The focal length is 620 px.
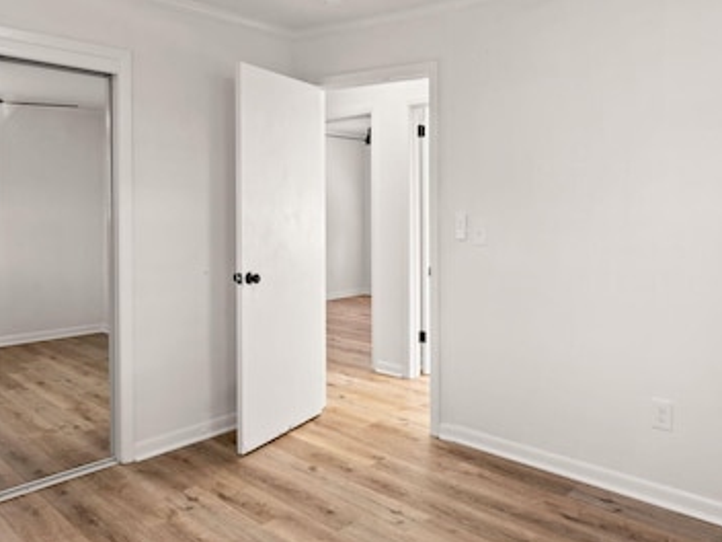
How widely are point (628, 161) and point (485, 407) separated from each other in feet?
4.89

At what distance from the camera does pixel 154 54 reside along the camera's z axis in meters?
3.24

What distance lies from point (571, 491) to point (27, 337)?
2663mm

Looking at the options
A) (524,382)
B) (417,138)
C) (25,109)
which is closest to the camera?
(25,109)

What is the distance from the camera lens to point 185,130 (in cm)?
342

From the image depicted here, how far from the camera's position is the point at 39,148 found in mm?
2881

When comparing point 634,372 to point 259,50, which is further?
point 259,50

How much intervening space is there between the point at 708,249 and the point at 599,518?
1.23 m

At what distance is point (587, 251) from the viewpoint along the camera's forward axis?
119 inches

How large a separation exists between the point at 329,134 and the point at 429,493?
6.42 m

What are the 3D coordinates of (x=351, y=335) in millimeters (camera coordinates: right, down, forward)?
(-101, 644, 6470)

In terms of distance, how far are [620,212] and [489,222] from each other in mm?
678

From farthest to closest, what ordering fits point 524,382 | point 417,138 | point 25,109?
point 417,138
point 524,382
point 25,109

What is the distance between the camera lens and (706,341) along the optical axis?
8.97ft

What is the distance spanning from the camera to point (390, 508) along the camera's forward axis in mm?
2851

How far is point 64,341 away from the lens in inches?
123

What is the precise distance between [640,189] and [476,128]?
908mm

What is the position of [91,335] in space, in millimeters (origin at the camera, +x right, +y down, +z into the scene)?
(-1386, 325, 3196)

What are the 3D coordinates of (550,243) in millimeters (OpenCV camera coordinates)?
(945, -147, 3151)

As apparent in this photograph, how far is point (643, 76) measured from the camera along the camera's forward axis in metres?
2.79

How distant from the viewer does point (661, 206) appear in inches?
110

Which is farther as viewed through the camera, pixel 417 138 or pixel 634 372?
pixel 417 138

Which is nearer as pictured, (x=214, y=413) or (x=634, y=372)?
(x=634, y=372)
